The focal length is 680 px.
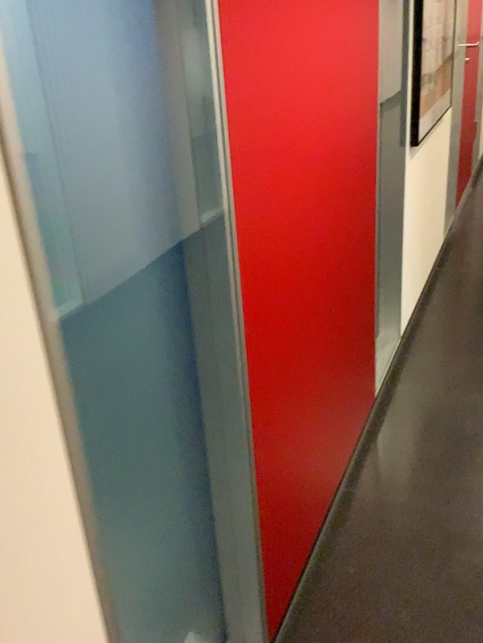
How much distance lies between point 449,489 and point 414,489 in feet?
0.34

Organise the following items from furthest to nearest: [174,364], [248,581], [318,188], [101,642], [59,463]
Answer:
[318,188], [248,581], [174,364], [101,642], [59,463]

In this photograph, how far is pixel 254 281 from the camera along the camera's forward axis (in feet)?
4.01

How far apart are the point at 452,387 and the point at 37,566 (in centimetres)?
211

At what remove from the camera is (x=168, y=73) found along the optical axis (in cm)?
103

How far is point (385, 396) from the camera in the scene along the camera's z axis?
253cm

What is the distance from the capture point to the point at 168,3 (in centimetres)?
98

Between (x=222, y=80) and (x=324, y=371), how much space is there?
2.99ft

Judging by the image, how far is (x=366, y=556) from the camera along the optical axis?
5.99 feet

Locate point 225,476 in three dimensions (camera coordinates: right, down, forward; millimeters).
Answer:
(-29, 295, 1307)

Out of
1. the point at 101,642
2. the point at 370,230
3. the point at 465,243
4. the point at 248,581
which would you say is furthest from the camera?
the point at 465,243

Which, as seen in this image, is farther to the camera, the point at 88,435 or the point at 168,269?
the point at 168,269

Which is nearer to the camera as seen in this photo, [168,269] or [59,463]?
[59,463]

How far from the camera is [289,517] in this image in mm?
1647

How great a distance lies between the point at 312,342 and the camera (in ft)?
5.32

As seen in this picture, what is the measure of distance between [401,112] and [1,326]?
2039 mm

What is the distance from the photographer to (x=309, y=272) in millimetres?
1546

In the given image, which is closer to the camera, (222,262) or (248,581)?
(222,262)

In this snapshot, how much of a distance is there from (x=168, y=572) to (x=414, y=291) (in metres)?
2.16

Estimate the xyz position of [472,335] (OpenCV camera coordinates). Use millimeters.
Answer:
(996, 63, 2921)

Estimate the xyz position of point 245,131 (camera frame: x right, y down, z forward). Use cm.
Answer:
(1, -31, 111)

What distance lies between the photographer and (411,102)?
2.50m

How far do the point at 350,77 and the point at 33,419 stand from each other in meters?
1.35
